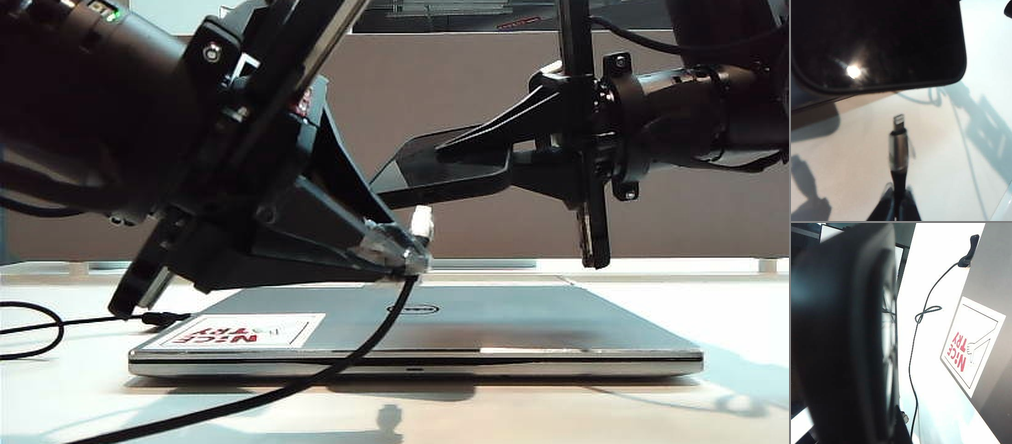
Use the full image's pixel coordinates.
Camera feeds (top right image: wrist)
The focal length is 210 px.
The camera is separated from pixel 1010,95 by 16.1 in.
The z-distance from the camera to pixel 924,142 is 9.0 in.
In the real scene, pixel 1010,95 and pixel 882,205 are separated by 16.0 in, point to point.
From the look of it, pixel 1002,43 is 19.5 in from the camera.
The picture puts pixel 882,205 at a depth of 3.2 in.
The camera depth at pixel 894,7 is 3.5 in.
In this image, the depth of pixel 831,103 is roughly 7.2 in.
From the look of it, pixel 911,187 is 7.8 in from the camera.
